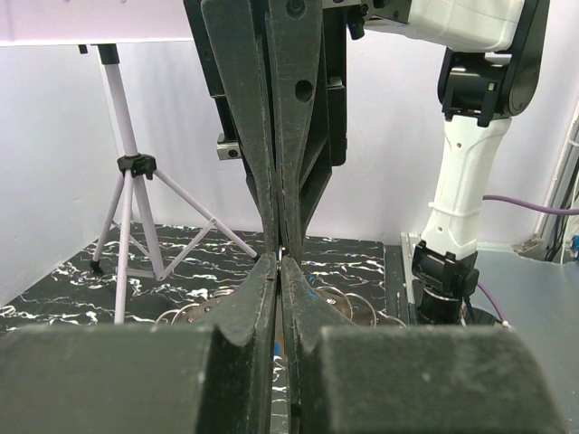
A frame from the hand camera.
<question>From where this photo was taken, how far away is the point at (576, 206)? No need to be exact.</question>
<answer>0.70 meters</answer>
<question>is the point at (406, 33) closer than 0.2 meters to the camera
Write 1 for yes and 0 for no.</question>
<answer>0</answer>
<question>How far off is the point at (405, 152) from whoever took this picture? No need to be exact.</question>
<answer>0.77 meters</answer>
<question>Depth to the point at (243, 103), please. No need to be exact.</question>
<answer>0.16 meters</answer>
